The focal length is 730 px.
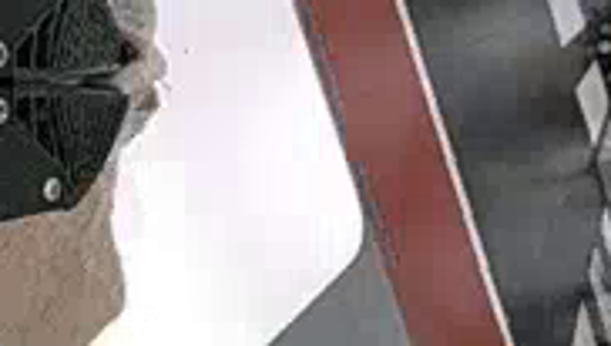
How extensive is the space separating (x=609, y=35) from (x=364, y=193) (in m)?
7.412

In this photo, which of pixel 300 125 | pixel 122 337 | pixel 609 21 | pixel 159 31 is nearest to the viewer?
pixel 122 337

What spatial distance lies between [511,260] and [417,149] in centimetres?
105.1

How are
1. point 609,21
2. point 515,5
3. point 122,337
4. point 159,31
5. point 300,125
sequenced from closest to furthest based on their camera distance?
point 122,337 < point 159,31 < point 300,125 < point 515,5 < point 609,21

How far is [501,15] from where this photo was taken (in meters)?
4.621

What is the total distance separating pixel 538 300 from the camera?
381.8 centimetres

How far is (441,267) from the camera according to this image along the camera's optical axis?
109.58 inches

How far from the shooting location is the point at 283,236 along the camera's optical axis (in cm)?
46.6

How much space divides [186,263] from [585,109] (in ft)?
22.397

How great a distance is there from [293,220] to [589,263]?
5.045 meters

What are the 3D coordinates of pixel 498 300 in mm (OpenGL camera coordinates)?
(860, -561, -3263)

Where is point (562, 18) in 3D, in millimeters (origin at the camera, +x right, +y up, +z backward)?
(2480, 1479, -6731)

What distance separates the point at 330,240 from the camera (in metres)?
0.511

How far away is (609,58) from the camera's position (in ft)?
27.266

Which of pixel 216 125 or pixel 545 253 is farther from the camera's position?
pixel 545 253

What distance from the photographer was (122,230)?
35.6 cm

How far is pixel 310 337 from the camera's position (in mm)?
1926

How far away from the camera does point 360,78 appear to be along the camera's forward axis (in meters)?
2.533

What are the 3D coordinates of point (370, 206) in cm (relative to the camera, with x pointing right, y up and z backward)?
(21.6, -10.5, -238.6)

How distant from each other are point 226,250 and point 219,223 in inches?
0.60

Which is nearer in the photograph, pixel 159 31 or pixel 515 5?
pixel 159 31

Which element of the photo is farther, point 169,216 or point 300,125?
point 300,125

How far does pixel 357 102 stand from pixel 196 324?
212.4cm
